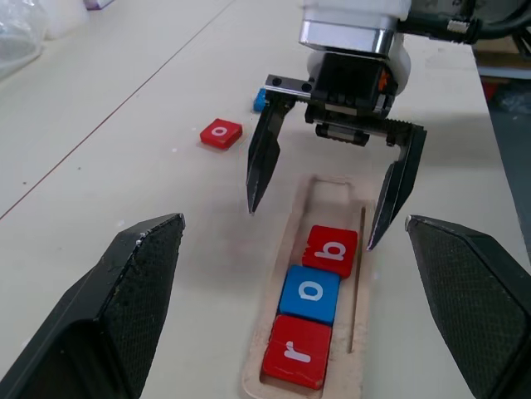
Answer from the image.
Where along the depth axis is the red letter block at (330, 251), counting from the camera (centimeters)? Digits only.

20.8

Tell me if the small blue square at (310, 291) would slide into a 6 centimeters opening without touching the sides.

Yes.

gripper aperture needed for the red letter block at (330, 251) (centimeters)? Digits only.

2.9

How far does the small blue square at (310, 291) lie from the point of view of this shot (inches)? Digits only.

7.5

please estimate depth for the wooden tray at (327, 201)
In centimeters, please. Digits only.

24.6

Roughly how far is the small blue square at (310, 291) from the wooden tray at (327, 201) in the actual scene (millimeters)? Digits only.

78

